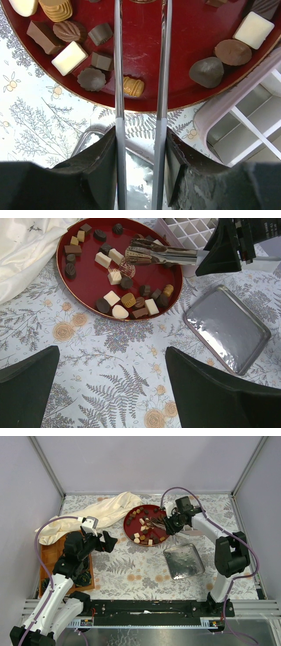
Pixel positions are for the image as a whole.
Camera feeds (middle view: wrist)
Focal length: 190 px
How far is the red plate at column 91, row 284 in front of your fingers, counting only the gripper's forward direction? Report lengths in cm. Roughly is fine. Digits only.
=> 26
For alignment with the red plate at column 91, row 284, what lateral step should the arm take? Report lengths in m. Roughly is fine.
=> left: 0.05
